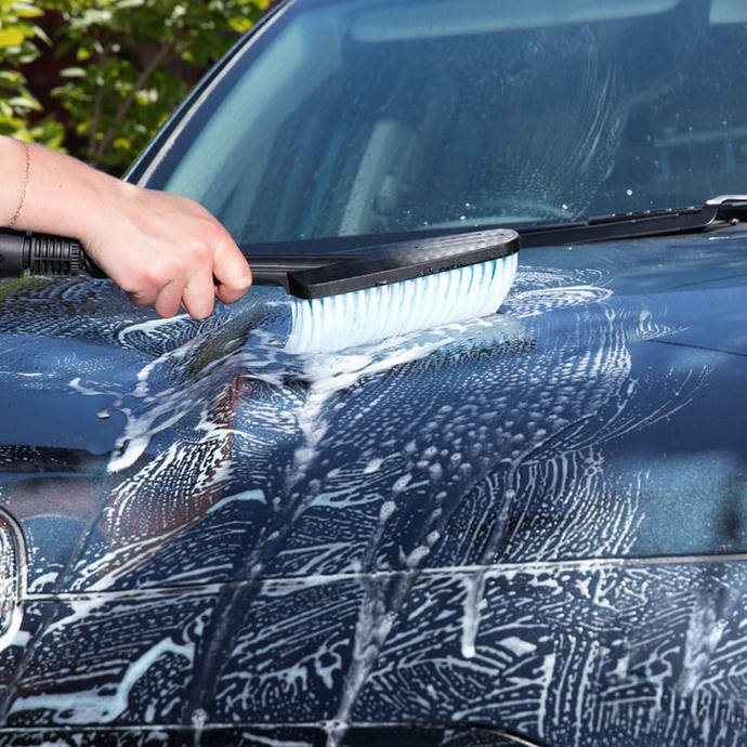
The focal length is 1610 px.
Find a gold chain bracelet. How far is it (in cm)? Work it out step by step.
Position in the image: (24, 186)
Edge pixels: (11, 227), (28, 144)
Apparent size = √((28 − 11)² + (227 − 144)²) = 85 px
Real size ≈ 5.7 cm
Distance from the camera = focal length × real size ÷ apparent size = 1610 × 5.7 ÷ 85 = 108.0 cm
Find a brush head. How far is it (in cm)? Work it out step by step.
Position in the image: (401, 263)
Edge pixels: (286, 285), (518, 239)
Apparent size = √((518 − 286)² + (285 − 239)²) = 237 px
Real size ≈ 15.9 cm
Distance from the camera = focal length × real size ÷ apparent size = 1610 × 15.9 ÷ 237 = 108.0 cm
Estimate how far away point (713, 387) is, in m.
0.902
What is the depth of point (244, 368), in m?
1.009
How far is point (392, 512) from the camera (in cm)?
85.2
